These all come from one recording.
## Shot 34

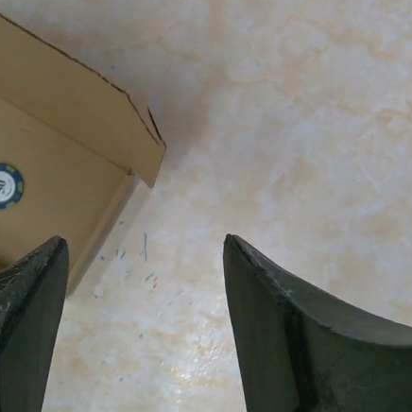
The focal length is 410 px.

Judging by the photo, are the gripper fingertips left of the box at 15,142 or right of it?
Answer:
right
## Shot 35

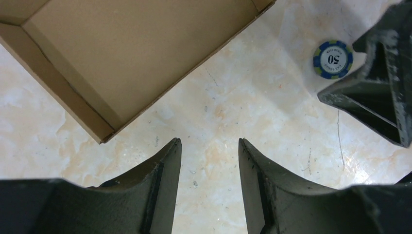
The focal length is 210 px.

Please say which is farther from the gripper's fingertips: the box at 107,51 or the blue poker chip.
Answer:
the blue poker chip
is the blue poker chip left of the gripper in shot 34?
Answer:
yes
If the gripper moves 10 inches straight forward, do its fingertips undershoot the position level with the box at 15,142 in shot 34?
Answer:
no
